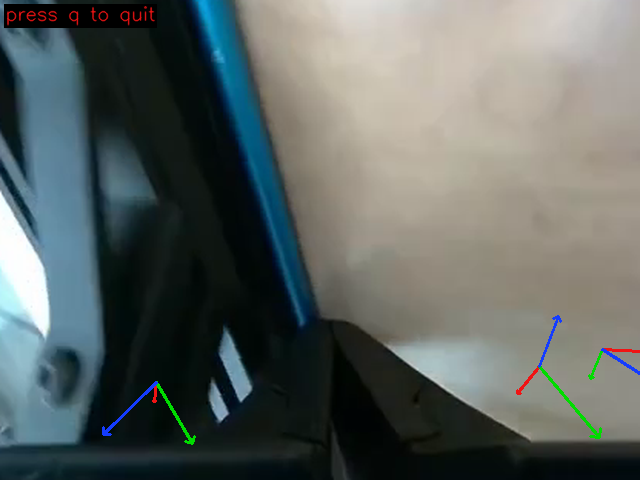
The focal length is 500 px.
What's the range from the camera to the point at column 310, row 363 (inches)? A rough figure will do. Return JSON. {"result_in": 3}
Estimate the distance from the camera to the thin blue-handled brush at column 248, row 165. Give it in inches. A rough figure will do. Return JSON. {"result_in": 3}
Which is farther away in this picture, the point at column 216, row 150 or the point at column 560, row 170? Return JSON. {"result": "point at column 216, row 150"}
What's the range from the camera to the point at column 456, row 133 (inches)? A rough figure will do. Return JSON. {"result_in": 3}
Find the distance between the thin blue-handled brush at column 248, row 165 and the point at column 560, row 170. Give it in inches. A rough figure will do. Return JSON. {"result_in": 2}
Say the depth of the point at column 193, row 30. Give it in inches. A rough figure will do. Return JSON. {"result_in": 3}
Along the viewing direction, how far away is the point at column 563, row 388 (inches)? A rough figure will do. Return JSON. {"result_in": 3}
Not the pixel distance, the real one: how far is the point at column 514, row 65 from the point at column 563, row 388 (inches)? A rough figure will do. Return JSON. {"result_in": 2}
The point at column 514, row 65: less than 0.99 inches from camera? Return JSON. {"result": false}
